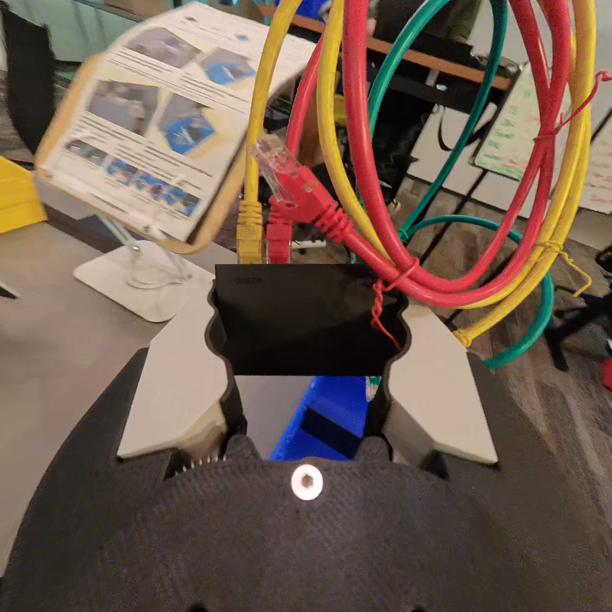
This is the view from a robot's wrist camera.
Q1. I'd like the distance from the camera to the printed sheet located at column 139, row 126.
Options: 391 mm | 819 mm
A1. 391 mm

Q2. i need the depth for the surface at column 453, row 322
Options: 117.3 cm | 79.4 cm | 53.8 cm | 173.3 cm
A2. 173.3 cm

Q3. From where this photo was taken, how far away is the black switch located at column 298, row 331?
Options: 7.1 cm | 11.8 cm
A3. 11.8 cm

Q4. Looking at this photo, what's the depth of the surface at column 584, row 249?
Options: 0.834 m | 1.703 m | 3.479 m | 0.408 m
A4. 3.479 m

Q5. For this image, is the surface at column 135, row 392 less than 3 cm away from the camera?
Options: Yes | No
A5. No

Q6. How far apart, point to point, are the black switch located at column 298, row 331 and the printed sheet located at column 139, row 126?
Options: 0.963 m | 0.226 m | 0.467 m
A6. 0.467 m

